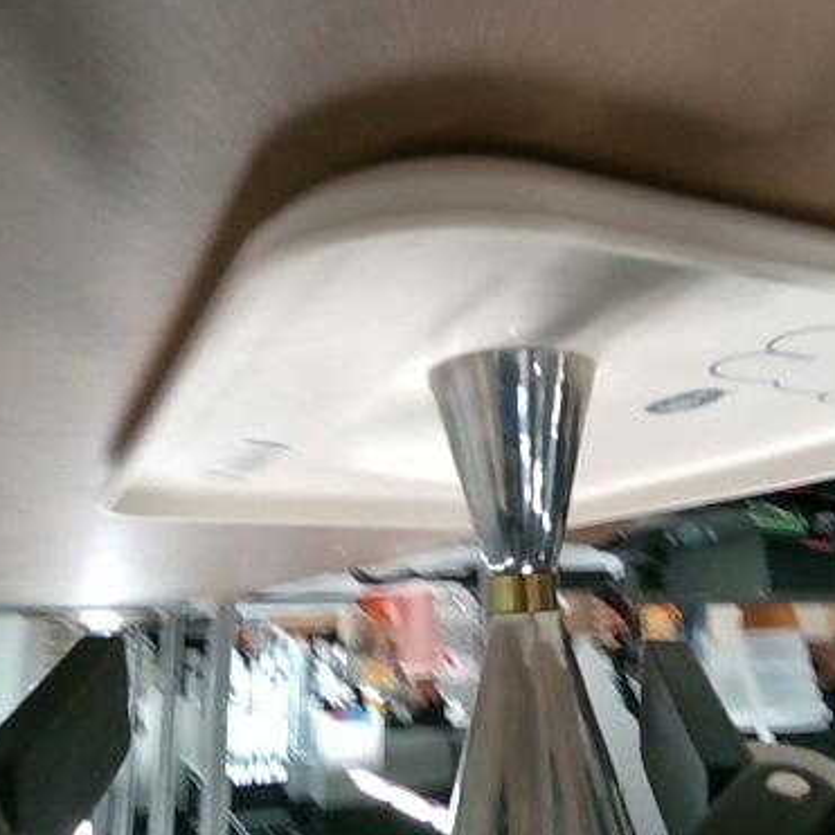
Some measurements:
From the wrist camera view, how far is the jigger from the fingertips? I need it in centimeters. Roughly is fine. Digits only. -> 4
